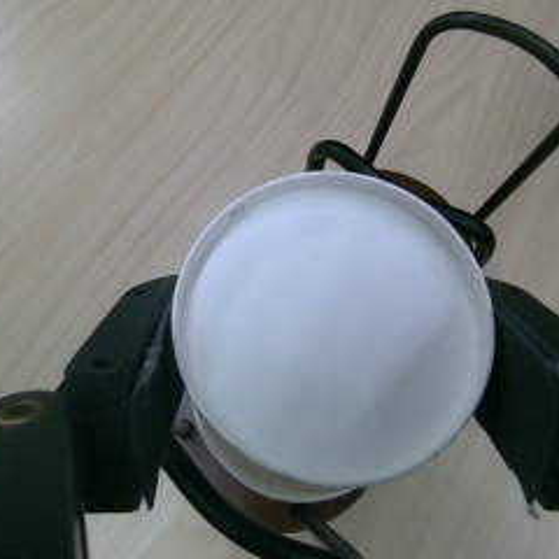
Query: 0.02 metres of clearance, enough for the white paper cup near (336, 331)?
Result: Nope
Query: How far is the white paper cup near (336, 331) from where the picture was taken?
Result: Approx. 8.1 centimetres
